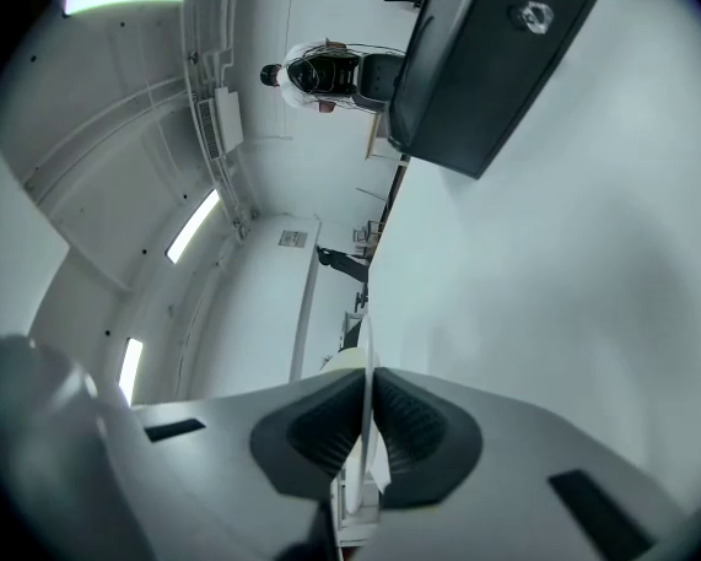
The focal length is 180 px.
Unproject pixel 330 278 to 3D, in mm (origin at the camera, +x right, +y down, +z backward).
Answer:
(-391, -48, -3680)

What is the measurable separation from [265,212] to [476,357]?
5.05 metres

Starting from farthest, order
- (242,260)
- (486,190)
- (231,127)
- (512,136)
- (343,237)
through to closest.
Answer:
(343,237), (242,260), (231,127), (486,190), (512,136)

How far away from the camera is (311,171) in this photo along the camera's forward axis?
337.7 centimetres

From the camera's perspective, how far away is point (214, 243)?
10.405ft

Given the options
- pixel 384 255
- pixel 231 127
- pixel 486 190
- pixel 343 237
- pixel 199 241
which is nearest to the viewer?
pixel 486 190

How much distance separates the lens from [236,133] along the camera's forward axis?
239.2 centimetres

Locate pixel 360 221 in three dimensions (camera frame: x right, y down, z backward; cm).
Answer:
(22.5, -142.1, -433.7)

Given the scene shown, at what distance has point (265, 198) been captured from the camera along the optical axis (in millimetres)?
3951

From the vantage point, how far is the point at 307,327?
3180mm

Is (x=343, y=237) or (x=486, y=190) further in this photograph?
(x=343, y=237)

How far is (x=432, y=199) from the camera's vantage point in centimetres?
22.0

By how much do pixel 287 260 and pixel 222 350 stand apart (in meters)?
2.04

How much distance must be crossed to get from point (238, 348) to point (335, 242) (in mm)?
2835

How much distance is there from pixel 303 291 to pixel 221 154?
2.72m

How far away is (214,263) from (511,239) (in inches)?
152.20

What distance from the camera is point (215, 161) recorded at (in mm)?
2503

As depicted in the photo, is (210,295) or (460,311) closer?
(460,311)

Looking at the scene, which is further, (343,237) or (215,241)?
(343,237)

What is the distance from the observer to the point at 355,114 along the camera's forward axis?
241.5 cm

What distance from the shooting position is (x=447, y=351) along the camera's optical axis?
0.16 m

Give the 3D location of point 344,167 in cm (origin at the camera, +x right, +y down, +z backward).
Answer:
(-15.0, -217.9, -326.0)

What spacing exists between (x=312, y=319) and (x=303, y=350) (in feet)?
1.81
